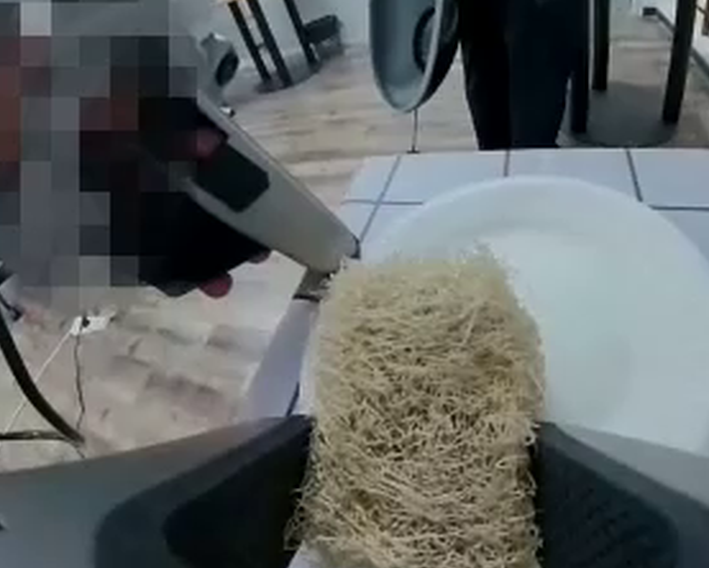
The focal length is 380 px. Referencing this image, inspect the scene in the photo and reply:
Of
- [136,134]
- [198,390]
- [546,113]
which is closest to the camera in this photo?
[136,134]

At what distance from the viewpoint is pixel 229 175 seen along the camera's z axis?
144 millimetres

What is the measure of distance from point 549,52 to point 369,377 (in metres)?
0.960

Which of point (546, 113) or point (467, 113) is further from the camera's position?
point (467, 113)

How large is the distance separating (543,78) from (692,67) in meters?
1.461

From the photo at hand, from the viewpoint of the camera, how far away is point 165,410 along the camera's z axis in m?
1.230

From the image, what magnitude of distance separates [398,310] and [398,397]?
0.021 m

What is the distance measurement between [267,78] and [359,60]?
86.7 centimetres

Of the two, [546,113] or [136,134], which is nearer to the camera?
[136,134]

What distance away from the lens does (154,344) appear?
143.3 cm

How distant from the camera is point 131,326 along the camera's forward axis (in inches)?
61.09

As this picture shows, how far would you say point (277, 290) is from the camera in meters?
1.374

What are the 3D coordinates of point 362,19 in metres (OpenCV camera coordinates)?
(0.001, -2.150, 2.752)

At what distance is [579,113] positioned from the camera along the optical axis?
122.9 cm

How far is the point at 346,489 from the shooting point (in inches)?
3.19

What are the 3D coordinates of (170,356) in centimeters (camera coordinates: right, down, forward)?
(-66.2, 26.6, 136.6)

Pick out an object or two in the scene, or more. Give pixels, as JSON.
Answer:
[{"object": "white plate", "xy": [625, 287]}]

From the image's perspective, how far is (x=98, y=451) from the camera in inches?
48.14
